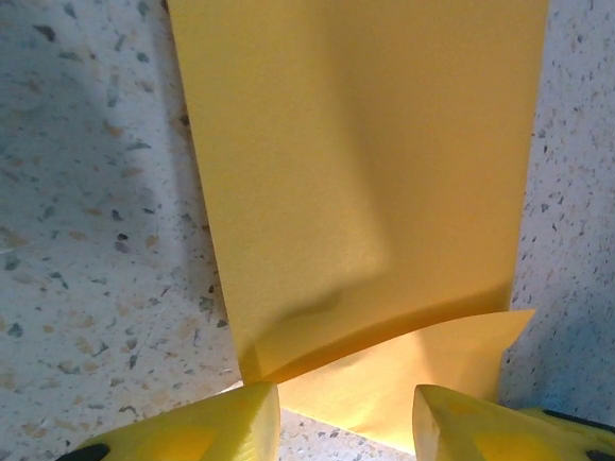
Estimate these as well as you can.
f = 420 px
remaining stroke from the fingertips to the paper located at (362, 127)	3 centimeters.
vertical error from the tool axis to the paper located at (362, 127), wrist view	Up by 6 centimeters.
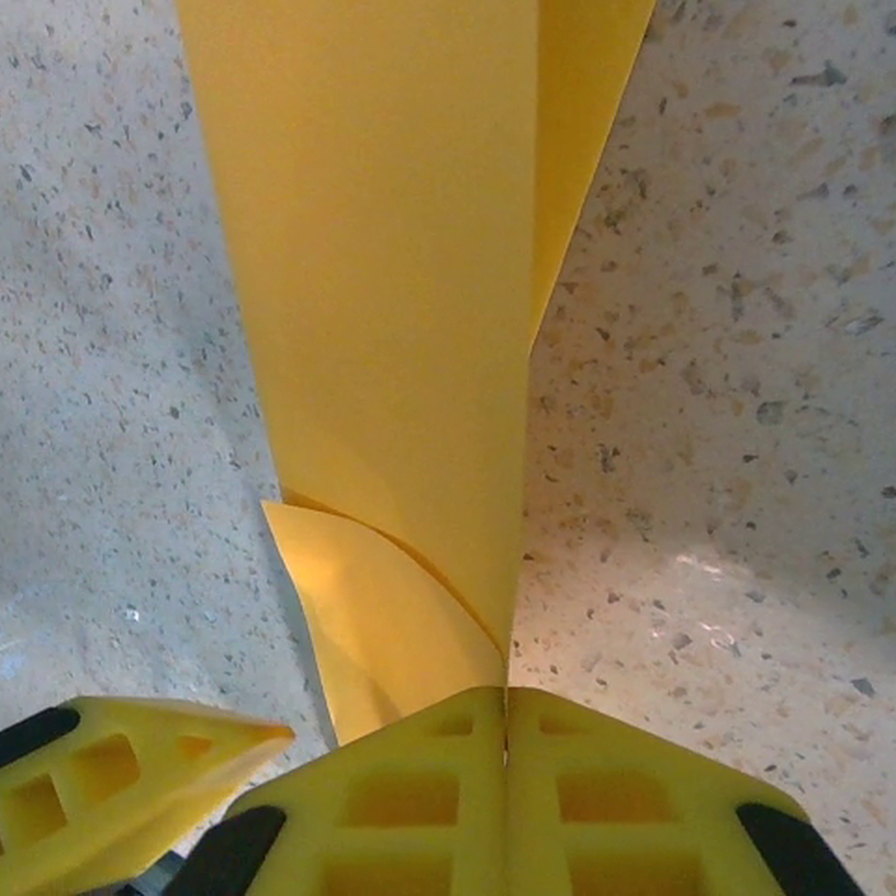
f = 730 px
remaining stroke from the fingertips to the paper located at (406, 148)	5 centimeters.
vertical error from the tool axis to the paper located at (406, 148), wrist view	Up by 7 centimeters.
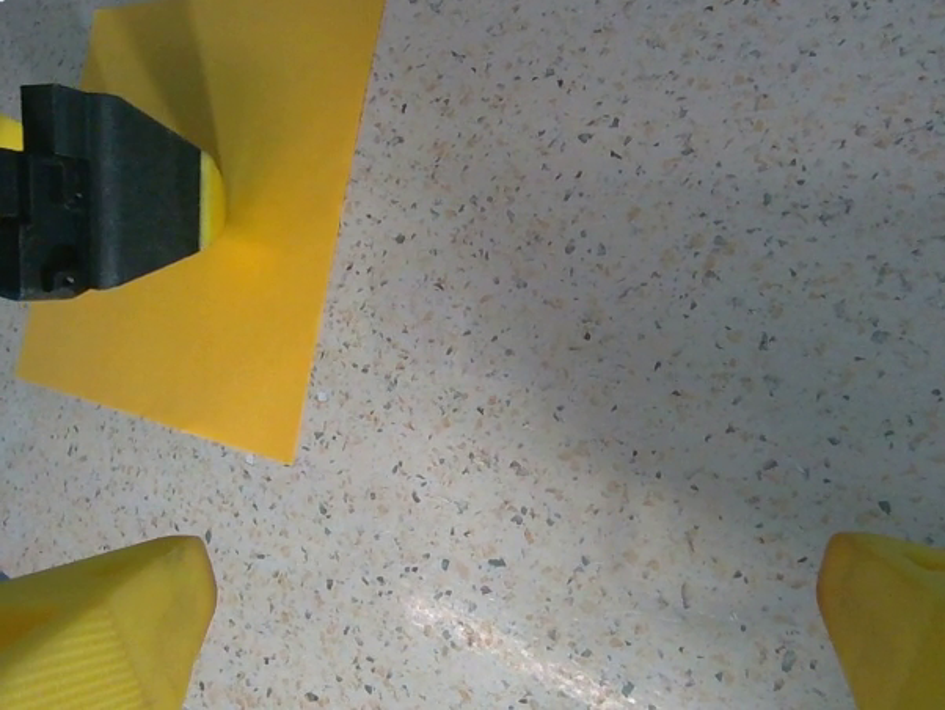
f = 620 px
remaining stroke from the fingertips to the paper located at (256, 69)	21 centimeters.
vertical error from the tool axis to the paper, wrist view	Up by 6 centimeters.
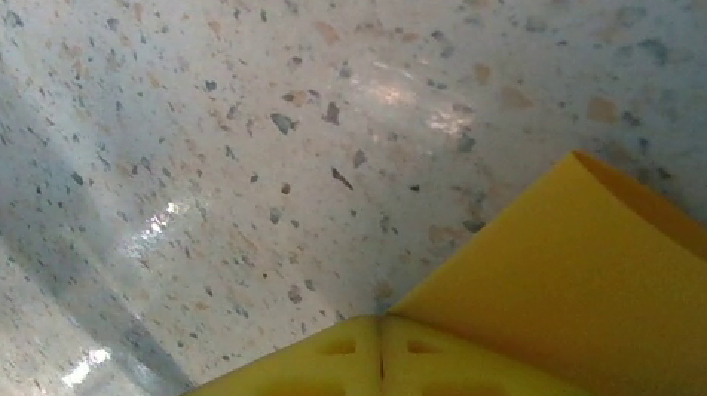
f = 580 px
vertical error from the tool axis to the orange-yellow sheet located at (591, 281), wrist view	Up by 3 centimeters.
